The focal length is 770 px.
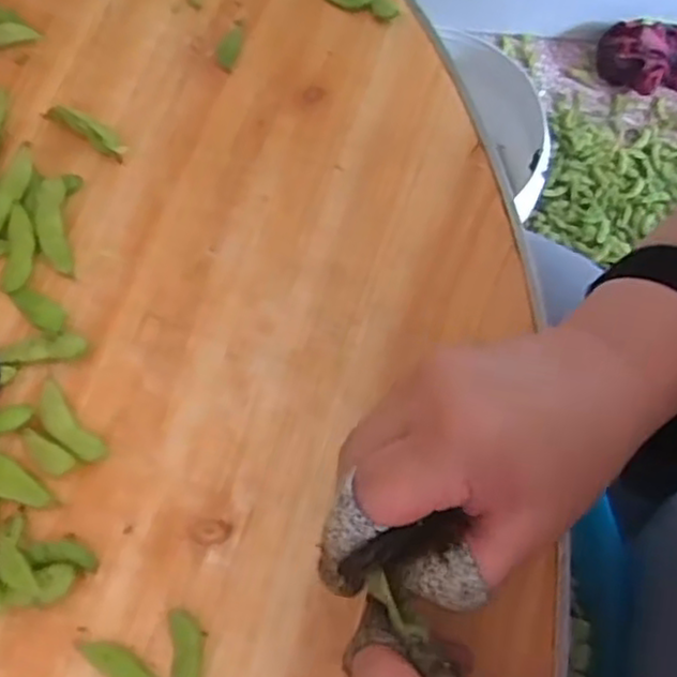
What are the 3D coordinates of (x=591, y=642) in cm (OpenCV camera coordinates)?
(14.9, 17.9, 44.7)

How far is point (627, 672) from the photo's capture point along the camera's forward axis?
0.405m

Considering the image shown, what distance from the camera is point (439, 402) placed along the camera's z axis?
9.82 inches

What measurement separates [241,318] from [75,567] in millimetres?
132

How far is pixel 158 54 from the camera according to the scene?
0.437m

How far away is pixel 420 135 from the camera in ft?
1.342

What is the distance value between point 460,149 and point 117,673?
0.974 ft

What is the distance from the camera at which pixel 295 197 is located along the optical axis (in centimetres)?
39.9

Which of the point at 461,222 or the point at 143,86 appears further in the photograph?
the point at 143,86

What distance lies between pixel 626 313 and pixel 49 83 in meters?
0.332

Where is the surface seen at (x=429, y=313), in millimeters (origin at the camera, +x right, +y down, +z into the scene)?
(44, -12, 371)

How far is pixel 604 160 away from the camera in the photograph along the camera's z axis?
1.271 metres

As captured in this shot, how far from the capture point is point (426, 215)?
1.291ft

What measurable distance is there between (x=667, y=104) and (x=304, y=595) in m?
1.265

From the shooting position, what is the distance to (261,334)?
369 millimetres

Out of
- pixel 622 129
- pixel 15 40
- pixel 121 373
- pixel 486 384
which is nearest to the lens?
pixel 486 384

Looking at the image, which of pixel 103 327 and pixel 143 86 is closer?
pixel 103 327

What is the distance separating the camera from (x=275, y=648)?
31.8cm

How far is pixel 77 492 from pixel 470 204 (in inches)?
9.26

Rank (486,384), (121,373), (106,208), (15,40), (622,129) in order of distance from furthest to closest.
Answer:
1. (622,129)
2. (15,40)
3. (106,208)
4. (121,373)
5. (486,384)

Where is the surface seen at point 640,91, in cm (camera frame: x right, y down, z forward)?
(52.7, -43.2, 131.7)

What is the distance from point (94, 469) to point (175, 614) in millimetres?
74
